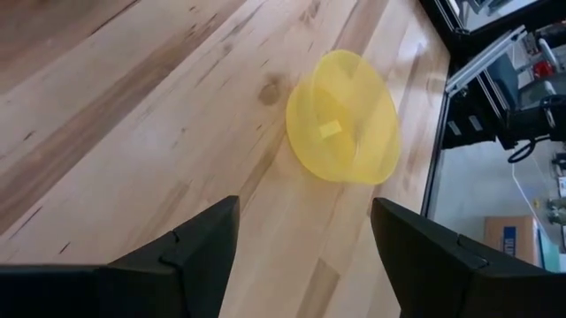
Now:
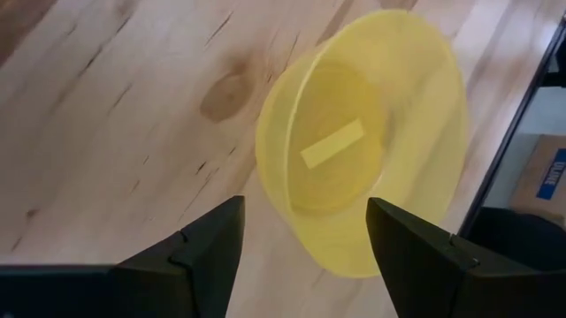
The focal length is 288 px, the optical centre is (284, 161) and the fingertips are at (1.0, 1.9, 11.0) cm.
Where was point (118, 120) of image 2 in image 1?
[221, 96]
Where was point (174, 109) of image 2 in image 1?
[246, 95]
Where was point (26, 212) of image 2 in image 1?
[181, 128]
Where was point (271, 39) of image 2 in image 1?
[289, 71]
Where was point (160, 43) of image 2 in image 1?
[241, 65]
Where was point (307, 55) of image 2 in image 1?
[307, 78]
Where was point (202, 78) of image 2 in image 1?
[258, 83]
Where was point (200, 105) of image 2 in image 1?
[258, 95]
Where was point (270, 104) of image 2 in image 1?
[292, 100]
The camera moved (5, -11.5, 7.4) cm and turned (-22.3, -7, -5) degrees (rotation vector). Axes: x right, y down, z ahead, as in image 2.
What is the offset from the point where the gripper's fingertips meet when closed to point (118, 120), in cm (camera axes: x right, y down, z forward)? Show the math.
Same point in image 1: (221, 96)
Lens distortion: small
Without the rotation = (221, 96) rotated by (22.3, 7, 5) degrees = (261, -43)
Parallax in y = -43 - 120 = -163 px
Pixels from centre = -43 - 161 = -204 px
Depth = (focal length · move down - pixels from centre · move ahead) / parallax = (288 · (-11.5) - (-204) · 7.4) / (-163) = (-3312 - (-1509.6)) / (-163) = -1802.4 / (-163) = 11.1 cm
Right of the camera = (x - centre x) · depth / focal length = (118 - 284) · 11.1 / 288 = -6.4 cm
Down from the camera = (y - centre y) · depth / focal length = (120 - 161) · 11.1 / 288 = -1.6 cm
From the fingertips = (right, down, depth) - fingertips = (-6.4, -1.6, 11.1) - (1.0, 1.9, 11.0) = (-7.4, -3.5, 0.1) cm
Is that point where the fingertips would close? no
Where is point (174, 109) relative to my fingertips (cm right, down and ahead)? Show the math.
Same point in image 1: (246, 95)
Lens distortion: small
Without the rotation = (246, 95) rotated by (22.3, 7, 5) degrees = (290, -43)
Parallax in y = -43 - 109 = -152 px
Pixels from centre = -43 - 161 = -204 px
Depth = (focal length · move down - pixels from centre · move ahead) / parallax = (288 · (-11.5) - (-204) · 7.4) / (-152) = (-3312 - (-1509.6)) / (-152) = -1802.4 / (-152) = 11.9 cm
Right of the camera = (x - centre x) · depth / focal length = (174 - 284) · 11.9 / 288 = -4.5 cm
Down from the camera = (y - centre y) · depth / focal length = (109 - 161) · 11.9 / 288 = -2.1 cm
From the fingertips = (right, down, depth) - fingertips = (-4.5, -2.1, 11.9) - (1.0, 1.9, 11.0) = (-5.5, -4.0, 0.9) cm
Is that point where the fingertips would close? no
